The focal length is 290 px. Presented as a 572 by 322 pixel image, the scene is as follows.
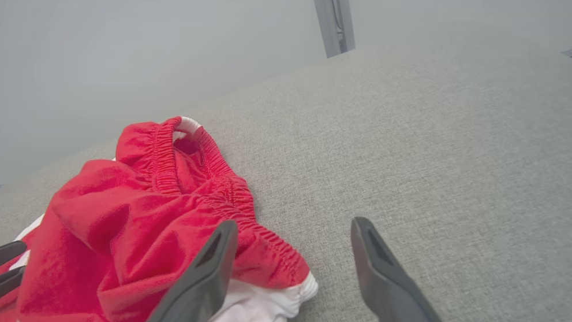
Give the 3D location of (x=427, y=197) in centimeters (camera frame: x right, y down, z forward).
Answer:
(8.3, 2.2, 16.3)

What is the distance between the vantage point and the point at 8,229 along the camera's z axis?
0.961ft

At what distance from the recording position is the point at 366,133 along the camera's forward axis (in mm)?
224

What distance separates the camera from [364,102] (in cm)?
25.9

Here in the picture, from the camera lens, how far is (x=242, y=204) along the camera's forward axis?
7.34 inches

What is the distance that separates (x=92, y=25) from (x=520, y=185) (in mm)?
707

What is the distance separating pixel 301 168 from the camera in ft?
0.702

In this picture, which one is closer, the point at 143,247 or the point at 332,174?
the point at 143,247

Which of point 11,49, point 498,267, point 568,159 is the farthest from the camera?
point 11,49

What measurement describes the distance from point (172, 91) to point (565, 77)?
2.117ft

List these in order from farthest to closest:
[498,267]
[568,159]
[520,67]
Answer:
[520,67]
[568,159]
[498,267]

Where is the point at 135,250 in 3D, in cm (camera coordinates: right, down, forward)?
(-7.2, 4.3, 13.2)

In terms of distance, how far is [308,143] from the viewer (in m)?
0.236

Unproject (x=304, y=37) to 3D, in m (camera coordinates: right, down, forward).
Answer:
(0.039, -0.254, 0.633)

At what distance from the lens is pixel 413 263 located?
0.442 feet

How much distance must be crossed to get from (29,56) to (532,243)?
81.5 cm

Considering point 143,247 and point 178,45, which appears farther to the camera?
point 178,45

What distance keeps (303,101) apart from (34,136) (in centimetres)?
71.1

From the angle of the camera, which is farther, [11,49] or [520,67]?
[11,49]

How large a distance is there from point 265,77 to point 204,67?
131mm

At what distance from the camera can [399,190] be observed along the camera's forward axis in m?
0.173

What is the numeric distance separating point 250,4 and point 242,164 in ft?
1.523

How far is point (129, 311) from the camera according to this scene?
0.414 ft
